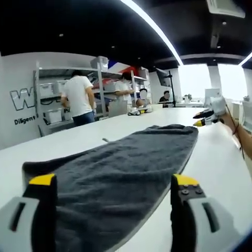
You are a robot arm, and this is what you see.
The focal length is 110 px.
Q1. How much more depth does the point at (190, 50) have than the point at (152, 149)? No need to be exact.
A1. 2.8 m

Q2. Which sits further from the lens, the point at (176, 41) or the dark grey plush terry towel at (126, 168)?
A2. The point at (176, 41)

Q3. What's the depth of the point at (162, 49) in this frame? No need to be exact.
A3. 3.4 m

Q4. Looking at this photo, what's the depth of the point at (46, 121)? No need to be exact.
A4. 1.7 m

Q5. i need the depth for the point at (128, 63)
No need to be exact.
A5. 4.5 m

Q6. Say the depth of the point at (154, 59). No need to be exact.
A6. 4.6 m

